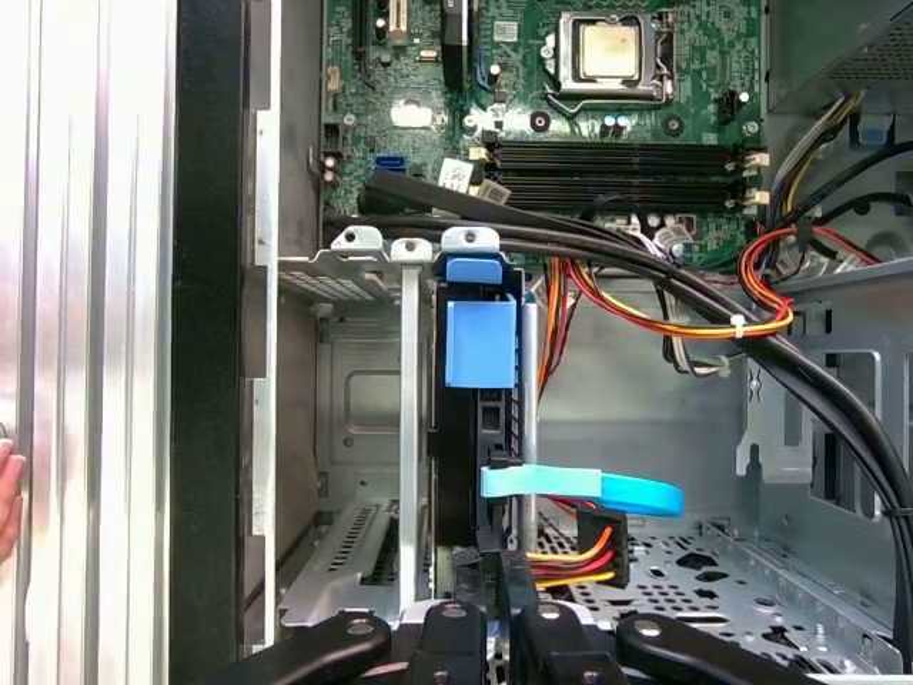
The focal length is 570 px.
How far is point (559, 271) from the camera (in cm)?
25.8
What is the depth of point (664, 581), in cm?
25.7
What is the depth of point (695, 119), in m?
0.315
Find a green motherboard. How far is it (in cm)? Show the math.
Pixel: (388, 100)
Opposite edges: (324, 106), (759, 106)
Apparent span = 759 − 324 = 435 px
Actual span ≈ 24.5 cm
Distance from the camera = focal length × actual span / apparent span = 570 × 24.5 / 435 = 32.1 cm
